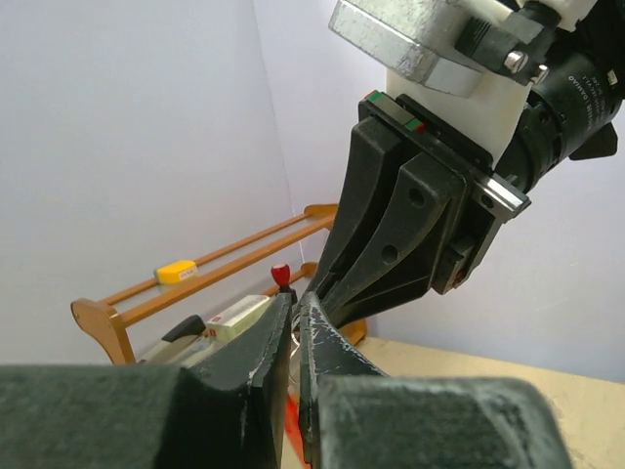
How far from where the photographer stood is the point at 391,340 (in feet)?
2.882

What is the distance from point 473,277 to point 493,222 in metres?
0.608

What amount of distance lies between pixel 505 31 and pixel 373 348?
0.761m

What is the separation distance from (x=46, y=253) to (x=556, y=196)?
77.4 centimetres

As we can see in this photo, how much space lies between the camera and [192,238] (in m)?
0.721

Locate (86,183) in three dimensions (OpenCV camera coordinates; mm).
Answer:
(-352, -83, 574)

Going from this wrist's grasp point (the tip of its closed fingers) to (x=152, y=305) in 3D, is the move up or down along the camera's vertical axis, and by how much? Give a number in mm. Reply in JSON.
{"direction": "down", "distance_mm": 54}

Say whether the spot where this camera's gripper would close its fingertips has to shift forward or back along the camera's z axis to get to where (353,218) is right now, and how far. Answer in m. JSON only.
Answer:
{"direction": "forward", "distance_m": 0.031}

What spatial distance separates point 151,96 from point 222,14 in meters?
0.255

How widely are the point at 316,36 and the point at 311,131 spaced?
189 mm

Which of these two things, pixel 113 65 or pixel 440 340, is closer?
pixel 113 65

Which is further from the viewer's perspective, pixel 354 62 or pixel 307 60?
pixel 307 60

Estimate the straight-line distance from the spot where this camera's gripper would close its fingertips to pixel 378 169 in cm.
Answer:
6.3

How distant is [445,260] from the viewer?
0.184 metres

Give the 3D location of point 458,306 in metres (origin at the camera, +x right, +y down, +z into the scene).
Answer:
(0.281, 0.136, 0.754)

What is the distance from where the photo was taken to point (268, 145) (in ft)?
2.852

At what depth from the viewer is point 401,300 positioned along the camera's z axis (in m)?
0.217

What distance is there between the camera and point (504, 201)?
139 mm

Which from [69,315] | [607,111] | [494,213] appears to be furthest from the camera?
[69,315]

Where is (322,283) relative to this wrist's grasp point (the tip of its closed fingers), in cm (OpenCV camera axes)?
(1.1, -0.1, 4.8)

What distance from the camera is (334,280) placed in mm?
194

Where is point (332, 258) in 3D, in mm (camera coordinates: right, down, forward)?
(8, 10, 190)

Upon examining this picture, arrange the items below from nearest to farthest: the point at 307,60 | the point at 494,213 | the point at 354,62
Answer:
the point at 494,213, the point at 354,62, the point at 307,60

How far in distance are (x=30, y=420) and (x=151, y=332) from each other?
668 mm

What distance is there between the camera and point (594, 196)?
57.0 cm

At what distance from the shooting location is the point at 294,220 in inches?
30.54

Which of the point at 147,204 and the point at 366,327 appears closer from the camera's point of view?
the point at 147,204
